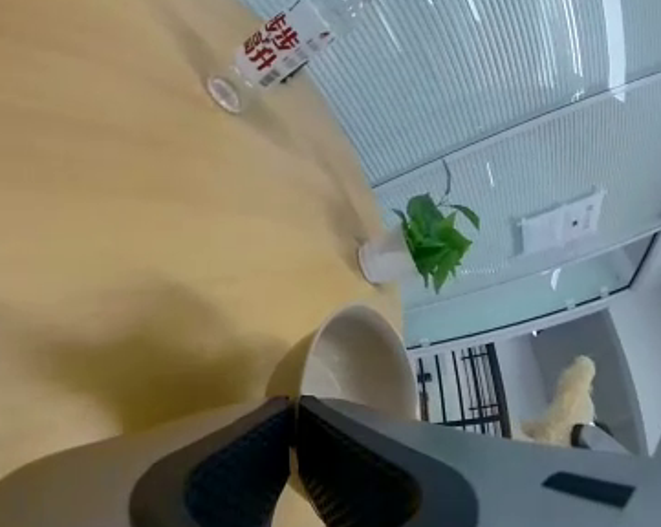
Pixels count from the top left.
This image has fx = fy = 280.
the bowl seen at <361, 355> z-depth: 16.5 cm
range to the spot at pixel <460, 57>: 68.5 cm
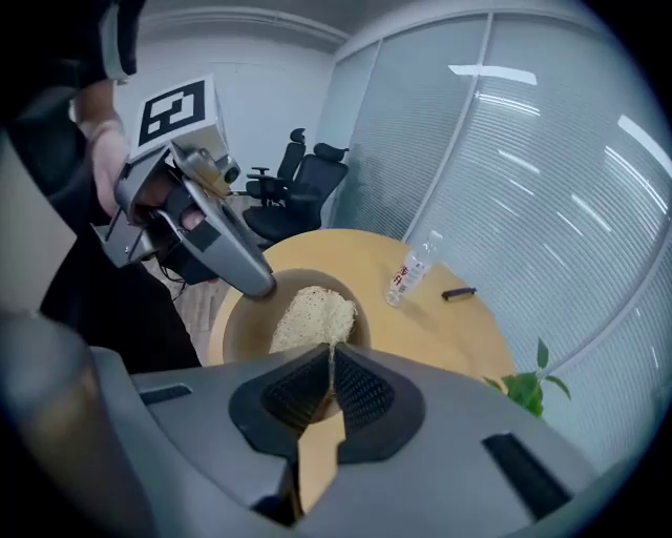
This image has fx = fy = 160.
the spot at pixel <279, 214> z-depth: 129.9 cm
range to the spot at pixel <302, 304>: 13.6 cm
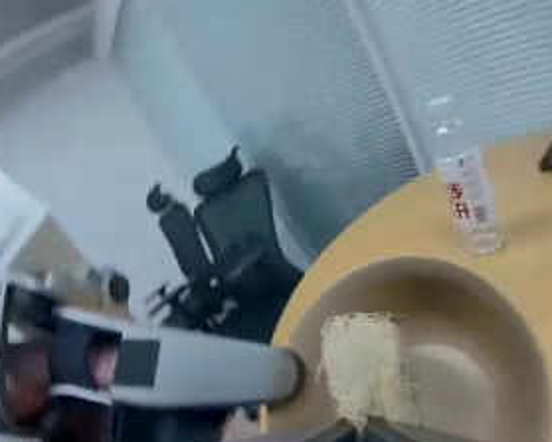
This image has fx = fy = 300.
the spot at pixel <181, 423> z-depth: 12.3 cm
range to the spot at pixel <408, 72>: 83.4 cm
